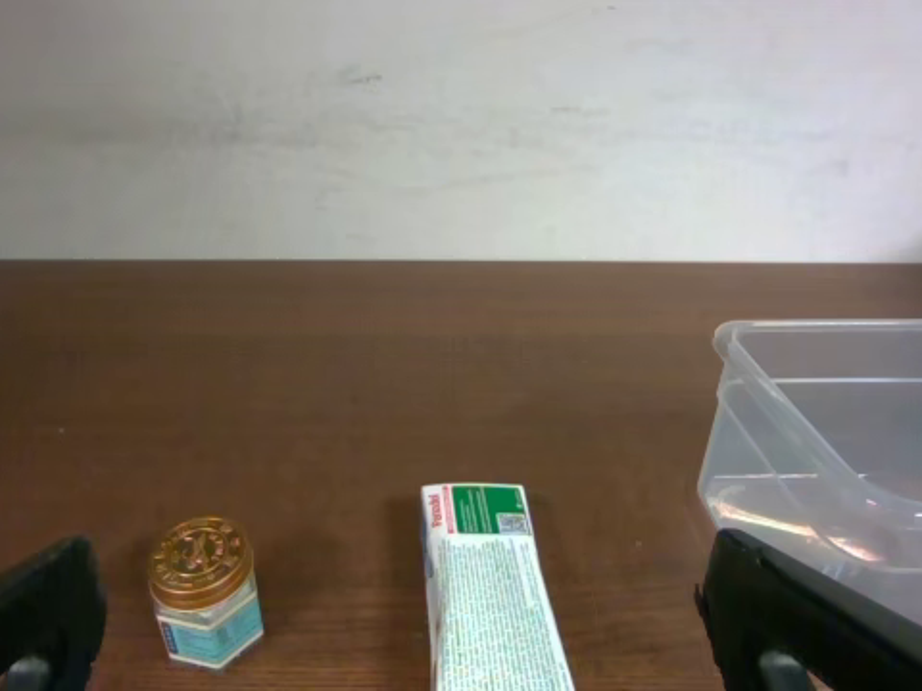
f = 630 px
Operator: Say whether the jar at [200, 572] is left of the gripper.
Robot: yes
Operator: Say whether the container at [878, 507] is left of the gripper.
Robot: no
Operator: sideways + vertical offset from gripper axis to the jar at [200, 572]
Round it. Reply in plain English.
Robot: Aligning the claw with the jar at [200, 572] in the gripper's own frame takes 8 cm left and 11 cm down.
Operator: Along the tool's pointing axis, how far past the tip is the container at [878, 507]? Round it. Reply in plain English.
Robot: Projected onto the approach axis, the distance from the fingertips to the container at [878, 507] comes to 9 cm.
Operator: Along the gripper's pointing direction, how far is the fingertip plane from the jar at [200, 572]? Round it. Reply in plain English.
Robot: The along-axis distance from the fingertips to the jar at [200, 572] works out to 11 cm.
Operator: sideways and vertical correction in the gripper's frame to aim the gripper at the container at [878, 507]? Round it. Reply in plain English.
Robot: In the end effector's frame, pointing the fingers straight at the container at [878, 507] calls for a shift of 16 cm right and 7 cm down.
